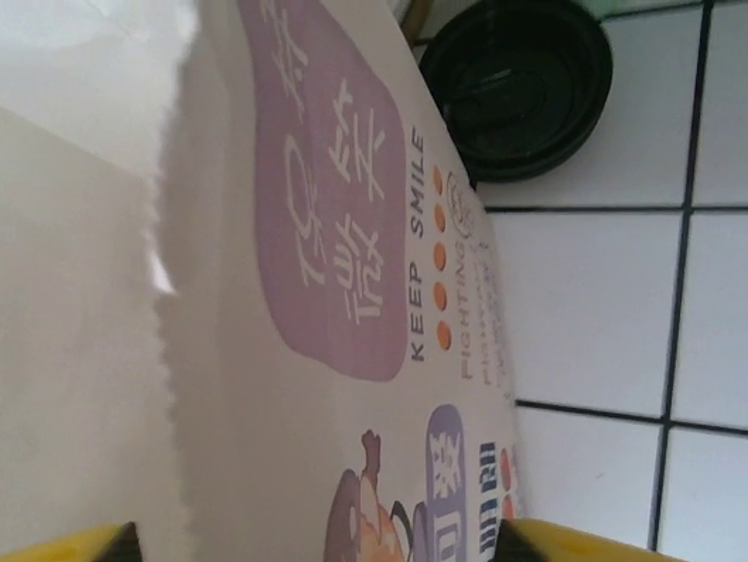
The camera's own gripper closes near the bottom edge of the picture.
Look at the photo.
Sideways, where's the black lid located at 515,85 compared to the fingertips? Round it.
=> Right 11 centimetres.
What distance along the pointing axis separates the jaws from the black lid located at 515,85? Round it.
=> 25 centimetres.
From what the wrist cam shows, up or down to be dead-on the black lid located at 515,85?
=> Up.
